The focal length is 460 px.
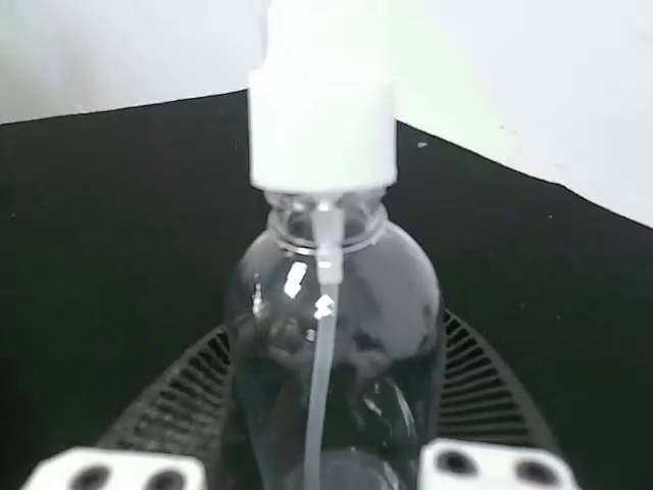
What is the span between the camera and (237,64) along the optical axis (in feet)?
1.882

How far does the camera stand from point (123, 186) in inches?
10.14

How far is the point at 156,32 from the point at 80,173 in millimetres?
490

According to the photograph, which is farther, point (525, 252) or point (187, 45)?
point (187, 45)

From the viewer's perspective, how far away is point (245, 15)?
52.5 cm

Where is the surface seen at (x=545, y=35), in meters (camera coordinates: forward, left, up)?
(0.312, -0.151, 0.136)

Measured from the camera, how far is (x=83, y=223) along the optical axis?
0.764 ft

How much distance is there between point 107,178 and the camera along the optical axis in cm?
26.2

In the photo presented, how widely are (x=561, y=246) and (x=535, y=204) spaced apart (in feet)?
0.130

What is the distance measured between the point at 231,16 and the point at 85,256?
42.1 centimetres

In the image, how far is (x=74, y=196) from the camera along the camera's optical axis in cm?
24.9

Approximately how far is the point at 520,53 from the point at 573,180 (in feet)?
0.316

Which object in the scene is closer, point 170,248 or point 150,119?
point 170,248

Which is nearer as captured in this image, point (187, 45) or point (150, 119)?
point (150, 119)

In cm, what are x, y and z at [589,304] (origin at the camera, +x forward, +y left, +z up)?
(21.5, -12.4, -3.1)

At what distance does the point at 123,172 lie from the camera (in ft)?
0.878

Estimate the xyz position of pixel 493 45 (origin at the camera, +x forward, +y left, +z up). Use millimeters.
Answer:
(338, -125, 140)

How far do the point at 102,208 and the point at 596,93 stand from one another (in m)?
0.308

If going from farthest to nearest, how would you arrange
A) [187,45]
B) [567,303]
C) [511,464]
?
[187,45] > [567,303] > [511,464]

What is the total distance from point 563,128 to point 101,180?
0.301m

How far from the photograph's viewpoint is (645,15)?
26.9 cm

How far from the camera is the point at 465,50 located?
0.354 meters

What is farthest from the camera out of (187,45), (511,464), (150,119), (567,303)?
(187,45)
